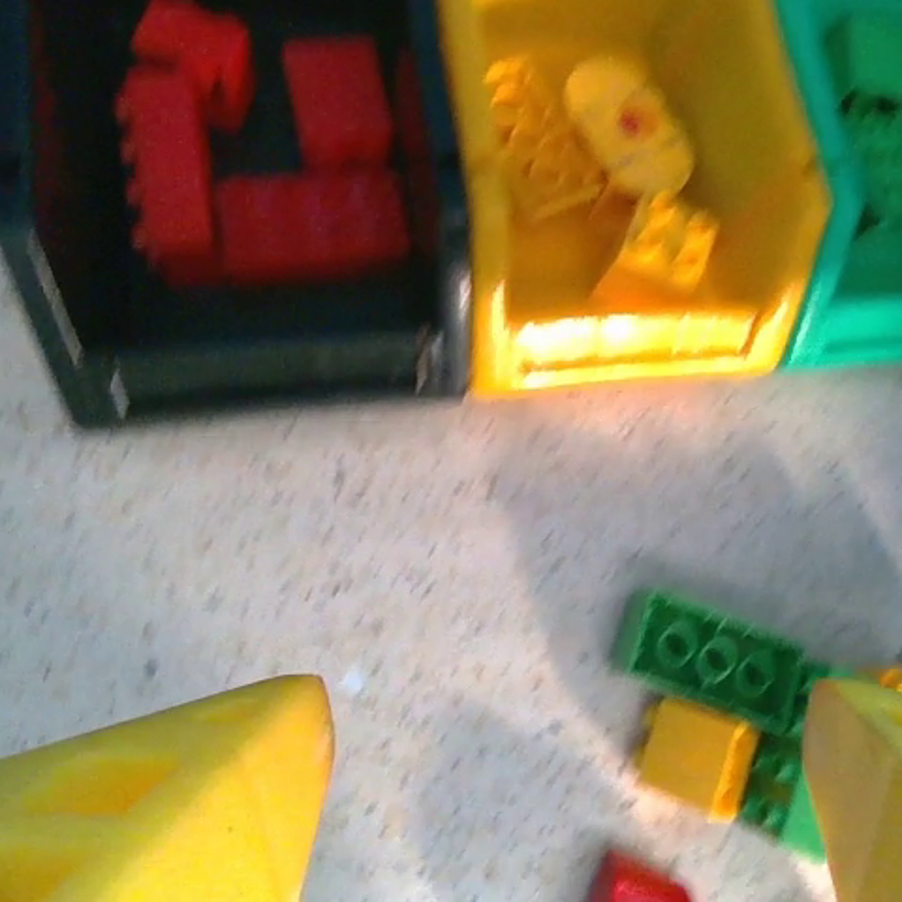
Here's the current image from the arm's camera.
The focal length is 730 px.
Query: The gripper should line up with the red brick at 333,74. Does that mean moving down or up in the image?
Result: up
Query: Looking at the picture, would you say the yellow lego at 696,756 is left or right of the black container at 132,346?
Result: right
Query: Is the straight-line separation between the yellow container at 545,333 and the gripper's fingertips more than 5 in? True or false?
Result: true
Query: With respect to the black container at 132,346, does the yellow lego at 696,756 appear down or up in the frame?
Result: down
